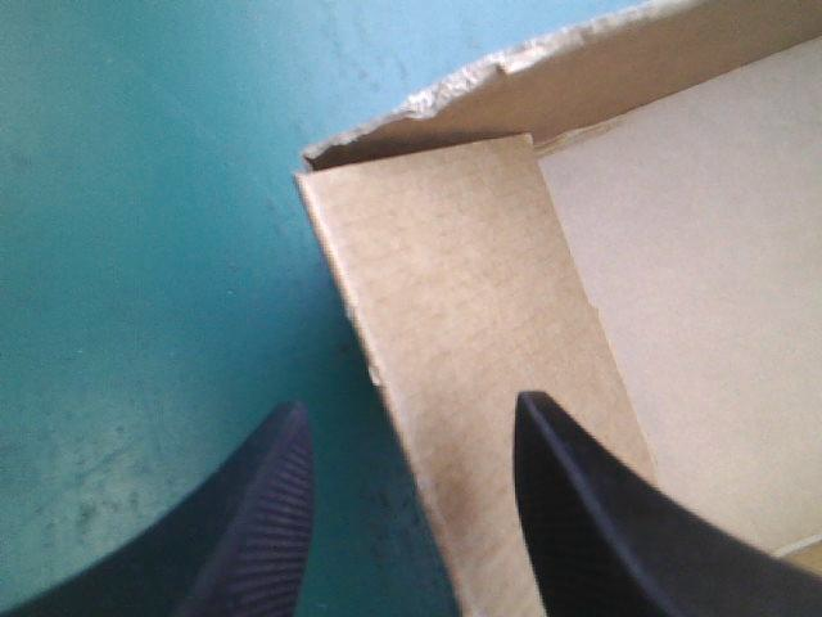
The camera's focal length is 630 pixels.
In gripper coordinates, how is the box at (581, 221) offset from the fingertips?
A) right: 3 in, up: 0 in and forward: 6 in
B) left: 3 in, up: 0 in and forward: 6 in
A)
